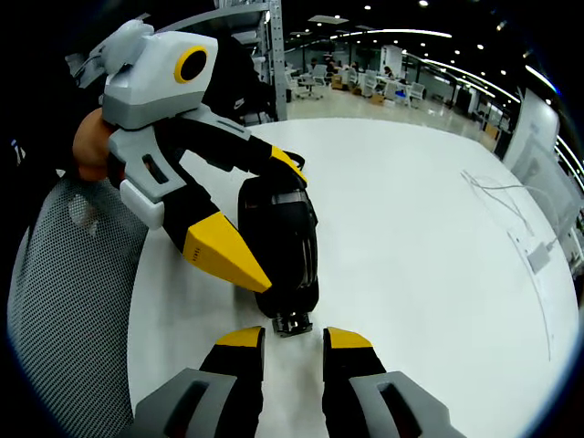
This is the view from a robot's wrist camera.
<question>How far from the camera would you say the blade hook at <292, 323> is? Reply in plain English.</question>
<answer>That's 130 mm.</answer>
<question>Report the depth value at the surface at <416, 349>. Reply in plain English.</question>
<answer>Around 115 mm.</answer>
<question>Is the surface at <192, 307> farther from the camera than the surface at <298, 71>, or is it the other way around? Reply in plain English.</question>
<answer>Looks like the surface at <298, 71>.</answer>
<question>So how far away from us is the surface at <314, 186> in this picture? Reply in plain English.</question>
<answer>About 245 mm from the camera.</answer>
<question>farther from camera: the surface at <345, 140> or the surface at <374, 79>? Reply in plain English.</question>
<answer>The surface at <374, 79> is the more distant one.</answer>
<question>At what distance from the camera does the surface at <300, 287> appear? Reply in plain English.</question>
<answer>The camera is 122 mm from the surface at <300, 287>.</answer>
<question>what is distance between the surface at <374, 79> and the blade hook at <292, 323>
Reply in plain English.</question>
<answer>Close to 4753 mm.</answer>
<question>Estimate the distance that separates the surface at <345, 140> and the surface at <298, 71>. Reply in plain English.</question>
<answer>Best guess: 4983 mm.</answer>
